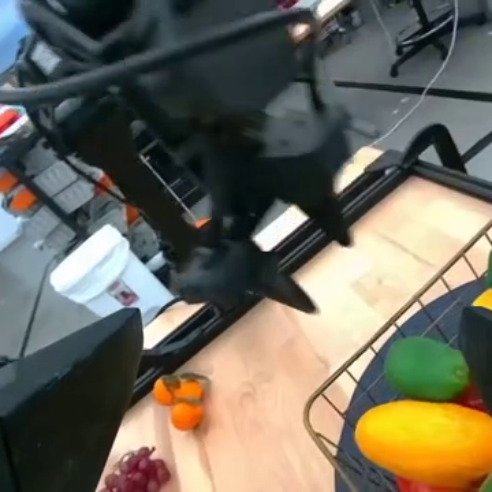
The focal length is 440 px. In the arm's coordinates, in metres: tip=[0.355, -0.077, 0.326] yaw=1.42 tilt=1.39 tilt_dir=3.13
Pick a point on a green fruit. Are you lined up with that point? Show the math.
Green fruit: pixel (424, 368)
Going straight down, the gripper lands: below the image
Gap right in the image ~ -0.010 m
Gap up in the image ~ 0.140 m
Image right, in the arm's axes = (cos(yaw), sin(yaw)) = (cos(1.42), sin(1.42)) = (0.150, 0.989)
Image up, in the arm's axes = (-sin(yaw), cos(yaw)) = (-0.989, 0.150)
Move = gap right * image right + gap up * image up = -0.010 * (0.150, 0.989) + 0.140 * (-0.989, 0.150) = (-0.140, 0.011) m
New position = tip + move = (0.355, -0.077) + (-0.140, 0.011) = (0.215, -0.066) m
Length of the move = sqrt((-0.140)**2 + 0.011**2) = 0.140 m
Lined up (within 0.02 m)? 0.140 >= 0.02, so no
